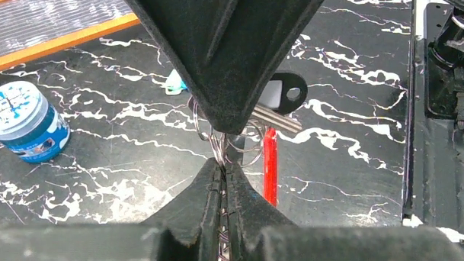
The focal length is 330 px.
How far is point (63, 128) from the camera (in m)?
0.377
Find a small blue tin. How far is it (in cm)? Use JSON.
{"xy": [17, 116], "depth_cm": 32.5}
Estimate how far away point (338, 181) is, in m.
0.332
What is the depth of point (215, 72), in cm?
11.8
